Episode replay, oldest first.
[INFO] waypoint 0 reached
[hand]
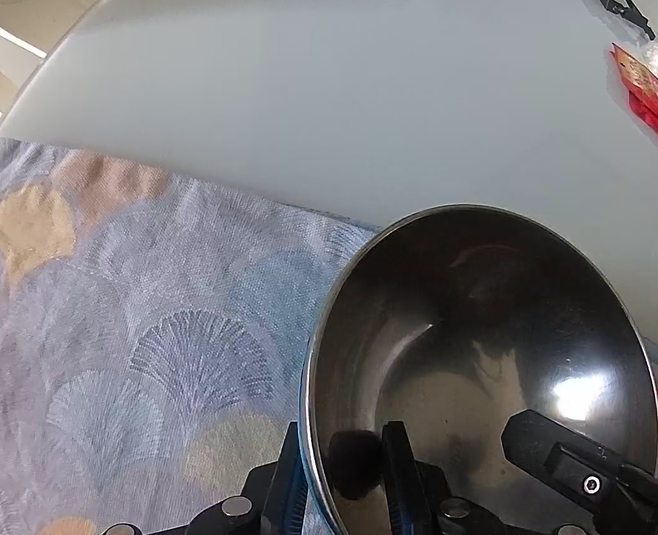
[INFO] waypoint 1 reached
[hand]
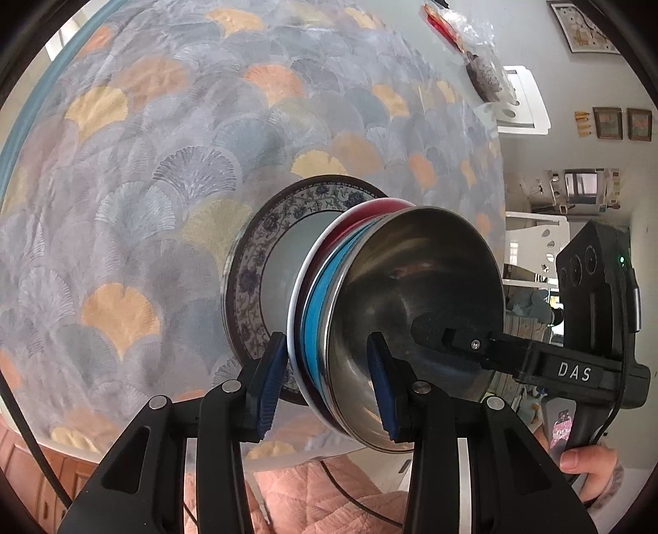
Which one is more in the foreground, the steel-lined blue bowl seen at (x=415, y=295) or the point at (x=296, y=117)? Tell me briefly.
Should be the steel-lined blue bowl seen at (x=415, y=295).
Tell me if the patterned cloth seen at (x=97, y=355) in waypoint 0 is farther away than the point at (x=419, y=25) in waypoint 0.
no
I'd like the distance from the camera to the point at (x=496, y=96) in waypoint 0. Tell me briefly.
Roughly 8.4 inches from the viewpoint.
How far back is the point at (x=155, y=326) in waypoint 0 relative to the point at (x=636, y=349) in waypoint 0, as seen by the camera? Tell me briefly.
It's 1.4 inches farther away.
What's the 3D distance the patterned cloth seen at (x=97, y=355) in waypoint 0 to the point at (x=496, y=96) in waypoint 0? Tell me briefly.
They're about 10.0 inches apart.
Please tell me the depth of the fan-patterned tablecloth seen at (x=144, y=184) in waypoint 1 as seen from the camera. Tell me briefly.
Maybe 4.8 inches.
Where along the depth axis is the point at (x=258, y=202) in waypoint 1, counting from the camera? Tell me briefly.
6.5 inches or so.
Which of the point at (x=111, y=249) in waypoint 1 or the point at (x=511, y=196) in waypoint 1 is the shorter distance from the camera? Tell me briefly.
Closer: the point at (x=111, y=249) in waypoint 1
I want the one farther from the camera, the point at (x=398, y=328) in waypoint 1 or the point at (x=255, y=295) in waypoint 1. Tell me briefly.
The point at (x=255, y=295) in waypoint 1 sits farther back.
